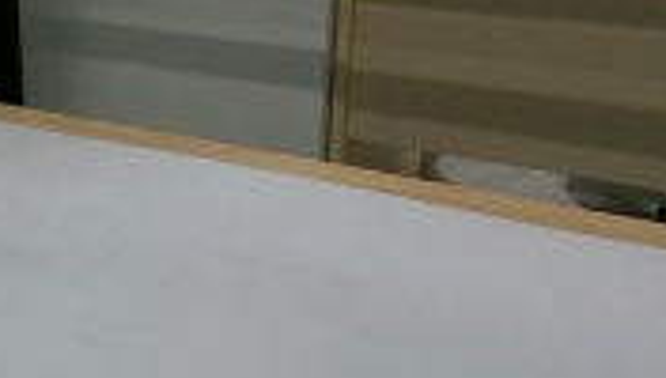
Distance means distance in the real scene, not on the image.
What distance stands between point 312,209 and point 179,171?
9.7cm

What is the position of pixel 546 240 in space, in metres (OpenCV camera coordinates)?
(0.107, 0.027, 0.434)

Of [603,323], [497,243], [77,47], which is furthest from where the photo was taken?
[77,47]

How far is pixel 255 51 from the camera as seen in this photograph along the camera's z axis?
163.1 centimetres

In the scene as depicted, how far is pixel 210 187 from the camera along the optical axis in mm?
480

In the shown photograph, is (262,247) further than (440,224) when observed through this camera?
No

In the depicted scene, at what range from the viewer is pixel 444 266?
1.294ft

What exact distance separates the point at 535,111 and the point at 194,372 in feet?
4.23

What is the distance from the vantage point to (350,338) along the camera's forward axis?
0.33 meters

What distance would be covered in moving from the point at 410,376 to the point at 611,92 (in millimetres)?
1241

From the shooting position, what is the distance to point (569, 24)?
4.709ft

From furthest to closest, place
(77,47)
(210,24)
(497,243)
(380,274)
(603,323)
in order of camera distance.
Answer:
1. (77,47)
2. (210,24)
3. (497,243)
4. (380,274)
5. (603,323)

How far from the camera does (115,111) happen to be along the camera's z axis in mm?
1790

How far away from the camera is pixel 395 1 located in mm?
1533

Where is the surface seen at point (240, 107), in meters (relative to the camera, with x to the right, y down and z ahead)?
(-0.189, -0.160, 1.673)

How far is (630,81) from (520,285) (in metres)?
1.14

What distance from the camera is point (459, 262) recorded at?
401mm

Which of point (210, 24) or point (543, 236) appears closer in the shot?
point (543, 236)

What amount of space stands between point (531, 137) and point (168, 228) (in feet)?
3.91

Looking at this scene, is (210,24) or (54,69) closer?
(210,24)

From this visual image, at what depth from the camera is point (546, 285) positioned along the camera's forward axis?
0.38 m

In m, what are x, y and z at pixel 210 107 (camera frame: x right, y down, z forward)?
(-0.254, -0.164, 1.697)

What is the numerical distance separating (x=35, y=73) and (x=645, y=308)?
1.71 meters
